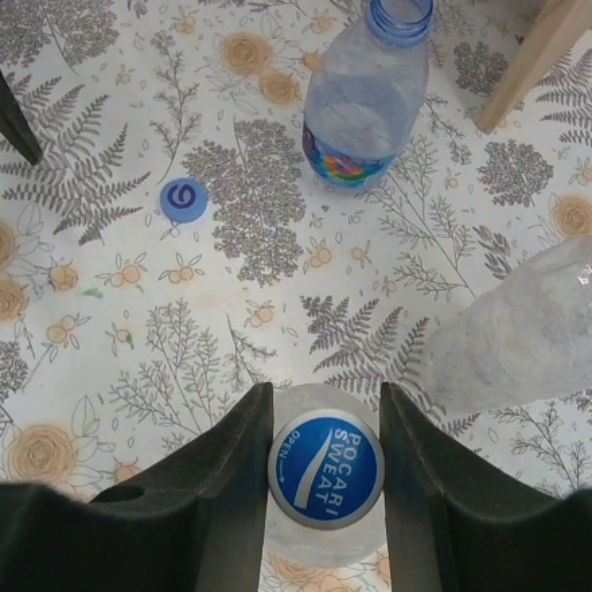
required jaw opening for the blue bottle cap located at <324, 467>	1.1 inches
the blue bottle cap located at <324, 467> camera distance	4.8 inches
